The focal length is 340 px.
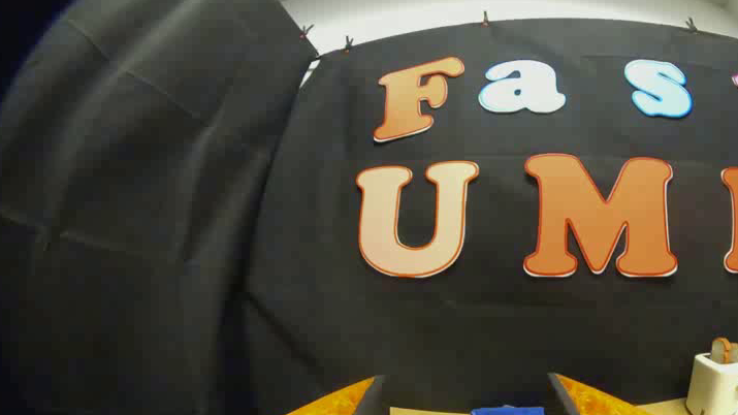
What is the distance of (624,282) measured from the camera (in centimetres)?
53.3

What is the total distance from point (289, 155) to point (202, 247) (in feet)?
1.33

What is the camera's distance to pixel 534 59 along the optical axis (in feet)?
2.65

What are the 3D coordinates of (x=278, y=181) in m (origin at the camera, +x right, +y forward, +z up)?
(-0.279, 0.979, 0.093)

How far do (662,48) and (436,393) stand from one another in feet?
4.46

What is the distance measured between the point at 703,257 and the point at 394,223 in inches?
30.21

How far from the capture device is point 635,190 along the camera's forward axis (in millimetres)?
565

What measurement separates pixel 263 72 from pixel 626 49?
46.26 inches

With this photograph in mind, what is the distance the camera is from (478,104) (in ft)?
2.69

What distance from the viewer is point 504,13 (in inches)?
39.18

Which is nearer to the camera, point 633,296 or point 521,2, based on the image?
point 633,296

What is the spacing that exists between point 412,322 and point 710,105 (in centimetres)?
108.8

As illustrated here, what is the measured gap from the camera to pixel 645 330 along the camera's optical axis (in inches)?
19.08

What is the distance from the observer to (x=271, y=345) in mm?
837

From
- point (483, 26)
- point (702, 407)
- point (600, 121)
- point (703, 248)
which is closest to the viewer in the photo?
point (702, 407)

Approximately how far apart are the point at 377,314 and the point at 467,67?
2.706 feet

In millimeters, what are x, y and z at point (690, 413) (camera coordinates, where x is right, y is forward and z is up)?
(668, 316, -521)

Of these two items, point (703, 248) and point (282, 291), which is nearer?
point (703, 248)

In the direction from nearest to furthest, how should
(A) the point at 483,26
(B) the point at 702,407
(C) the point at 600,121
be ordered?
(B) the point at 702,407 < (C) the point at 600,121 < (A) the point at 483,26

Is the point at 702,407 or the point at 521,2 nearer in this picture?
the point at 702,407

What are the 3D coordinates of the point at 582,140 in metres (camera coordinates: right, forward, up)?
(0.500, 0.663, 0.200)

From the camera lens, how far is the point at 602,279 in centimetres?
55.6

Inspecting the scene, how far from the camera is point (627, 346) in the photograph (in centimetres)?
49.6
